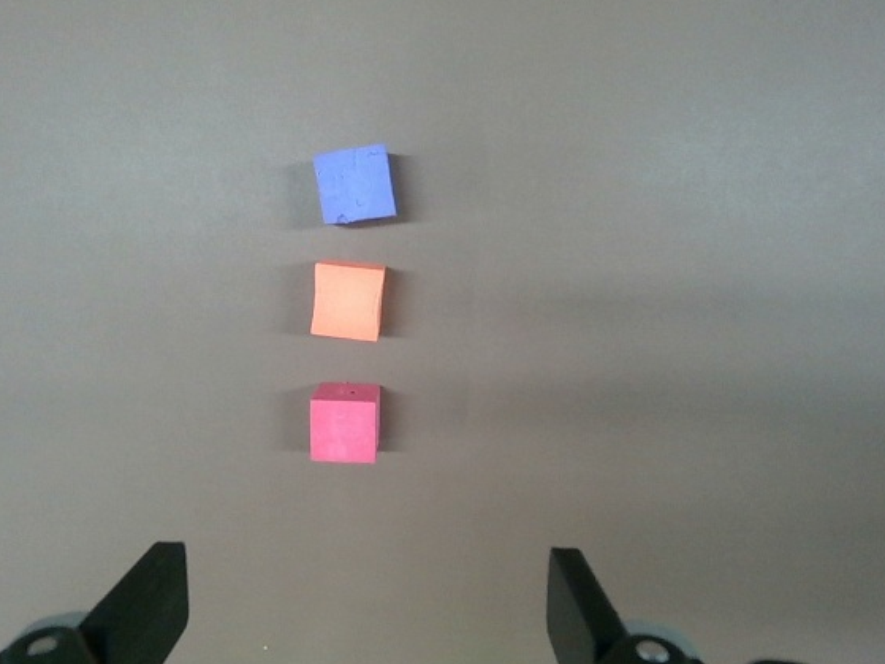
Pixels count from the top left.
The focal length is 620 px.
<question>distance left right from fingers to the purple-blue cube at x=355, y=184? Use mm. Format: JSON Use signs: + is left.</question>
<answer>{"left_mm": 34}</answer>
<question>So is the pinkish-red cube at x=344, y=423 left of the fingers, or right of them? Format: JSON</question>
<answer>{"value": "left"}</answer>
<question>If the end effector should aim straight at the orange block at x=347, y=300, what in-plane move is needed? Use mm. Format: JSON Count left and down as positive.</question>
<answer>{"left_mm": 43, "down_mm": -73}</answer>
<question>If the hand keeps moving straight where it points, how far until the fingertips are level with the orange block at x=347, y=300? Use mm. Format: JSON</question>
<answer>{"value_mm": 382}</answer>
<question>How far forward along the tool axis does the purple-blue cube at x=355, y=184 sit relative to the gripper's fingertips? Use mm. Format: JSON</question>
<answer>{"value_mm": 367}</answer>
